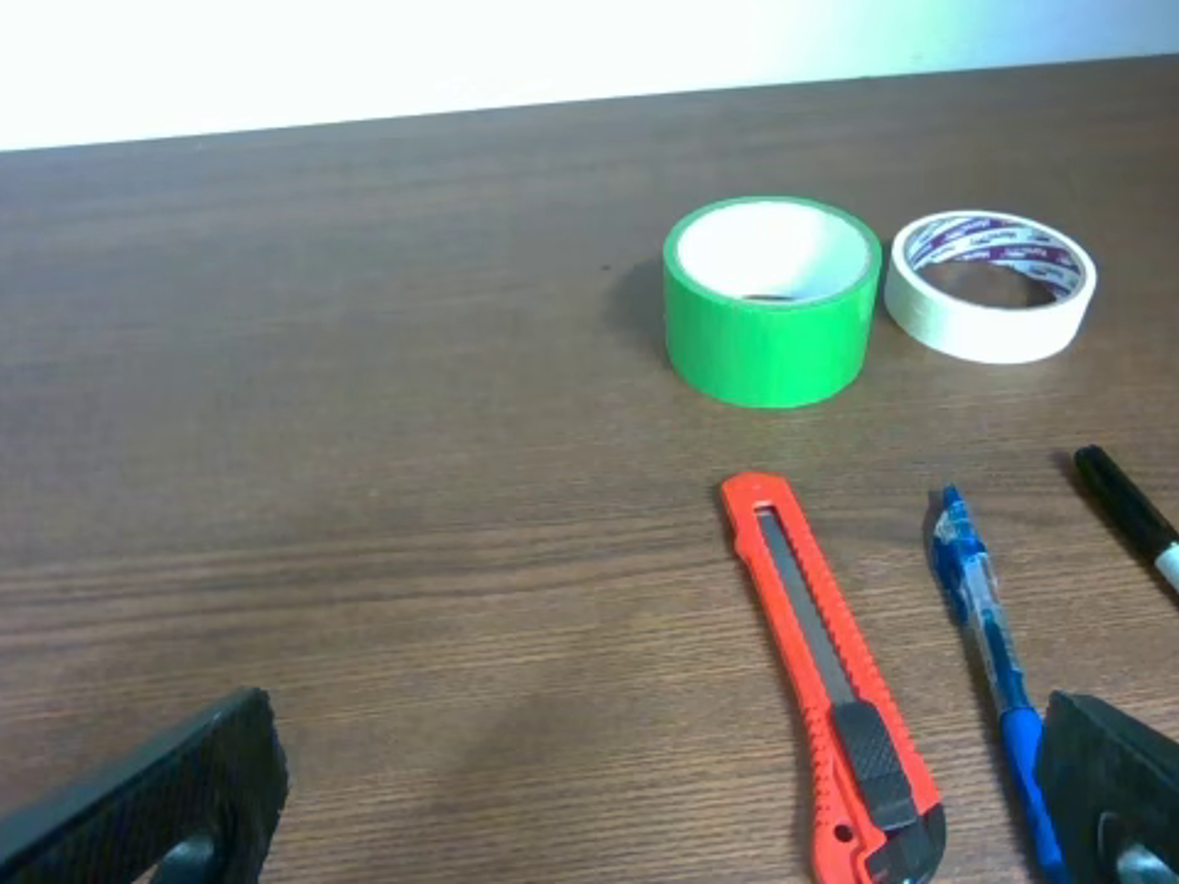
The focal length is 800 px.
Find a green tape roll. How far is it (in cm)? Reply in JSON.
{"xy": [767, 256], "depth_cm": 37.4}
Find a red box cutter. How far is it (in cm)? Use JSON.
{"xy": [878, 796], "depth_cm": 20.7}
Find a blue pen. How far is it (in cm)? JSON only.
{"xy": [959, 561], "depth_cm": 26.6}
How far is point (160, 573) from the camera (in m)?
0.279
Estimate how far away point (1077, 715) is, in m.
0.088
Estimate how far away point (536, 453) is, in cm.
31.8
